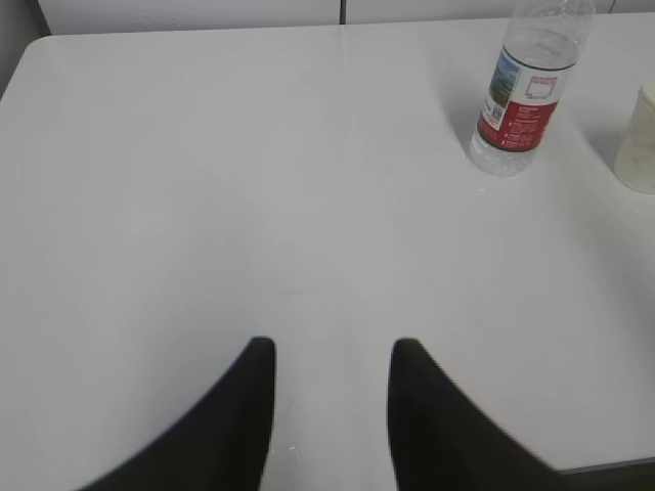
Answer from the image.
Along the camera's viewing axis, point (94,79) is 58.2 centimetres out.
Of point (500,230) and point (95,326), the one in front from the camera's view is point (95,326).
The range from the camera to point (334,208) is 45.7 centimetres.
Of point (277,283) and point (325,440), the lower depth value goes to point (325,440).
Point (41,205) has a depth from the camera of 45.3 centimetres.
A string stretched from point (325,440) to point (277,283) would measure 12.6 centimetres.
